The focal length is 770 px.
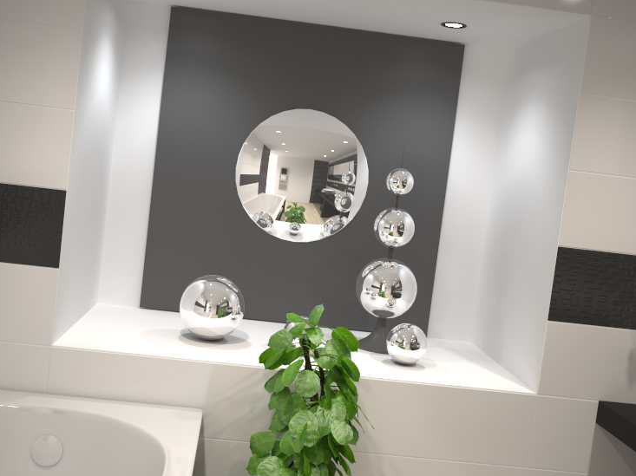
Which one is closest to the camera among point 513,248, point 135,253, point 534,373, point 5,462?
point 5,462

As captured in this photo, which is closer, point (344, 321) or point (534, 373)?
point (534, 373)

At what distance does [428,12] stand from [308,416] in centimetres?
163

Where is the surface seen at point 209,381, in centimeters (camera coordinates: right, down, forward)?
(-39, 52, 278)

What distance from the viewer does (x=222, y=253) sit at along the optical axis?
356 centimetres

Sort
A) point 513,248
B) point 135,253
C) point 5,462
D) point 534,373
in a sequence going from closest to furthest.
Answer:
point 5,462, point 534,373, point 513,248, point 135,253

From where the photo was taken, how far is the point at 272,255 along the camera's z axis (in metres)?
3.58

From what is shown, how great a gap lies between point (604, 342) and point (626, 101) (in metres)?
0.89

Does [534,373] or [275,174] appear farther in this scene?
[275,174]

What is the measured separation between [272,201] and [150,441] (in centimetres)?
139

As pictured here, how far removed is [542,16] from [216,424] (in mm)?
1930

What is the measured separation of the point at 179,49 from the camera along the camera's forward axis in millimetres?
3456

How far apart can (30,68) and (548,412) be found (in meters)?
2.25

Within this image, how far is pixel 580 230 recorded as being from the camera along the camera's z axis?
2.86 m

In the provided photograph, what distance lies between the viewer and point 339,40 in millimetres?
3520

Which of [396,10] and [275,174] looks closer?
[396,10]

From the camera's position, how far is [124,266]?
140 inches

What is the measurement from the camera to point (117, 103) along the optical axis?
3477 mm

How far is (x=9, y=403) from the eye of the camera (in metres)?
2.57

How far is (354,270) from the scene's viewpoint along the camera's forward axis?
3.63 m

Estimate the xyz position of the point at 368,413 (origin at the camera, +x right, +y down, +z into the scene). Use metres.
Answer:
(0.18, 0.64, 2.85)

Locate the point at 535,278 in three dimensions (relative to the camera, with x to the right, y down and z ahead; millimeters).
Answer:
(847, 158, 3028)

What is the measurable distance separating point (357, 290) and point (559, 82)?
117 cm
